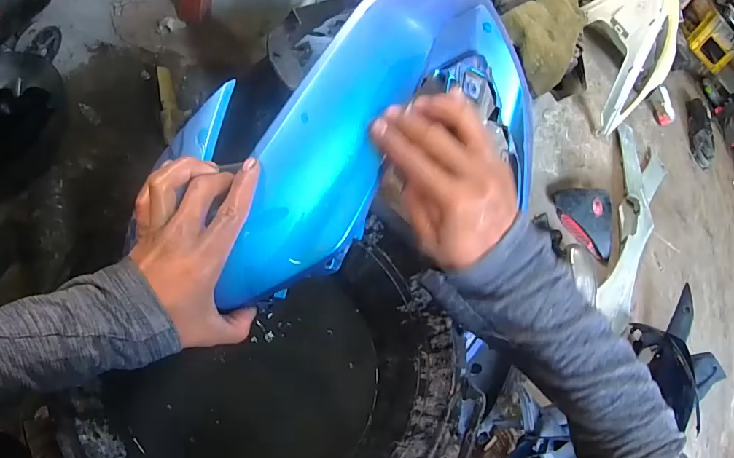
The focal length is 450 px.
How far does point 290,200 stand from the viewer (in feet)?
1.03

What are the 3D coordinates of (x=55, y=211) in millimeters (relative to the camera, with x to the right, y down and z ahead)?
(-463, -15, 557)

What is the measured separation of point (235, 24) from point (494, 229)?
0.75m

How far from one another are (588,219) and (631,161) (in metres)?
0.36

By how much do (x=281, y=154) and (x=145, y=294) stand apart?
5.32 inches

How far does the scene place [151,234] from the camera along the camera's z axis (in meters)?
0.28

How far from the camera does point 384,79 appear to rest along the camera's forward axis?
32.6 cm

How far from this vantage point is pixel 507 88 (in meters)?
0.42

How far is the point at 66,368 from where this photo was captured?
0.21 m

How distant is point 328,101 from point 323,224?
0.09 m

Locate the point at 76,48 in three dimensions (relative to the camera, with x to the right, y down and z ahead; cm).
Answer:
(-59.0, -37.1, 72.8)

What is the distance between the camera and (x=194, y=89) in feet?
2.68

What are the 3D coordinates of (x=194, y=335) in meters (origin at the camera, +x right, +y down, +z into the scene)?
(-0.112, 0.075, 0.282)

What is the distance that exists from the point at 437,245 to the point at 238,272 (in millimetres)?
142

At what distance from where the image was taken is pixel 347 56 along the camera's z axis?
1.047 feet

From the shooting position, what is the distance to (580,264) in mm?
950

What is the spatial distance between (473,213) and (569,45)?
1.436 feet

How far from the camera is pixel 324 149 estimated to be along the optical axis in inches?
12.53
